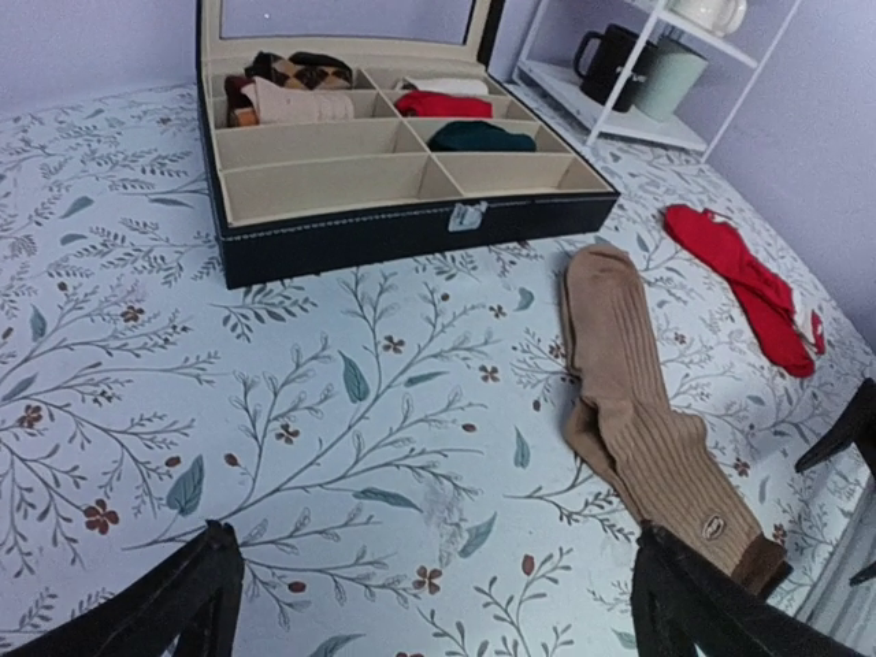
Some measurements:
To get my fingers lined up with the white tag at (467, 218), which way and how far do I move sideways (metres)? 0.022m right.
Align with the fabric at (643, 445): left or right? Right.
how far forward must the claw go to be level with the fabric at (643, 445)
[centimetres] 14.8cm.
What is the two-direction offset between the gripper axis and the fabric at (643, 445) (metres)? 0.133m right; 0.100m down.
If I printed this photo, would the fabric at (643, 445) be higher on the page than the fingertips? Yes.
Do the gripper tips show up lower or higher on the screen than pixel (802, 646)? Higher.
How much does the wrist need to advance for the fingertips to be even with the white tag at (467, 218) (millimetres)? 260mm.
